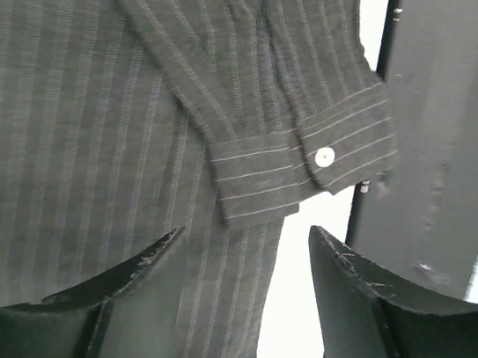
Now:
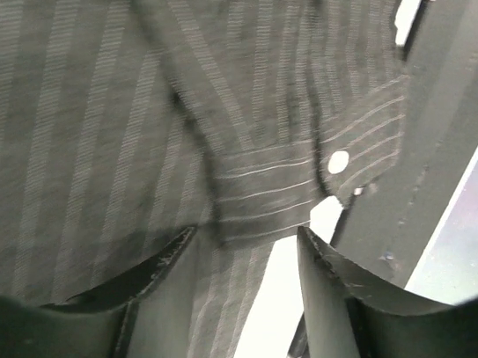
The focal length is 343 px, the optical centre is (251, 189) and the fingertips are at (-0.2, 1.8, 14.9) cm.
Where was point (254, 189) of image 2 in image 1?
[244, 171]
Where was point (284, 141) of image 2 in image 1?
[264, 132]
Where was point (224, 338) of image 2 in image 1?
[240, 309]
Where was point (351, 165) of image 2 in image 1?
[342, 162]
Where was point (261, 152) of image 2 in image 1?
[244, 140]
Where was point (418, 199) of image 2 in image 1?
[445, 203]
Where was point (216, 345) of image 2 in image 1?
[233, 315]
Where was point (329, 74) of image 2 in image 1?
[300, 84]
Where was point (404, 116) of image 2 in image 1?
[391, 119]
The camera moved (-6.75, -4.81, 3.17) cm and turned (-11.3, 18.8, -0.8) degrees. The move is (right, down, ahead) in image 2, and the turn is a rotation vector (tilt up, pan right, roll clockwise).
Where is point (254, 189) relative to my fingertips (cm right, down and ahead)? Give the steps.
Match in image 1: (244, 171)
Lens distortion: small
Without the rotation = (244, 171) rotated by (11.3, -18.8, 0.8) degrees = (125, 96)
Parallax in x = 125 - 254 = -129 px
Pixels from centre = 125 - 251 = -126 px
Depth = (focal length · move right - pixels from centre · move ahead) / parallax = (343 · (-6.75) - (-126) · 3.17) / (-129) = (-2315.25 - (-399.42)) / (-129) = -1915.83 / (-129) = 14.9 cm
Right of the camera = (x - centre x) · depth / focal length = (254 - 251) · 14.9 / 343 = 0.1 cm
Down from the camera = (y - centre y) · depth / focal length = (189 - 189) · 14.9 / 343 = 0.0 cm
Offset = (right, down, depth) - fingertips = (0.1, 0.0, 14.9) - (-0.2, 1.8, 14.9) = (0.3, -1.8, 0.0) cm
Between the fingers? maybe
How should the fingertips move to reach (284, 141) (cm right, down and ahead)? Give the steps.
Match in image 1: (264, 132)
Lens distortion: small
Without the rotation = (264, 132) rotated by (11.3, -18.8, 0.8) degrees = (147, 54)
Parallax in x = 147 - 284 = -137 px
Pixels from centre = 147 - 251 = -104 px
Depth = (focal length · move right - pixels from centre · move ahead) / parallax = (343 · (-6.75) - (-104) · 3.17) / (-137) = (-2315.25 - (-329.68)) / (-137) = -1985.57 / (-137) = 14.5 cm
Right of the camera = (x - centre x) · depth / focal length = (284 - 251) · 14.5 / 343 = 1.4 cm
Down from the camera = (y - centre y) · depth / focal length = (141 - 189) · 14.5 / 343 = -2.0 cm
Offset = (right, down, depth) - fingertips = (1.4, -2.0, 14.5) - (-0.2, 1.8, 14.9) = (1.6, -3.8, -0.4) cm
Between the fingers? no
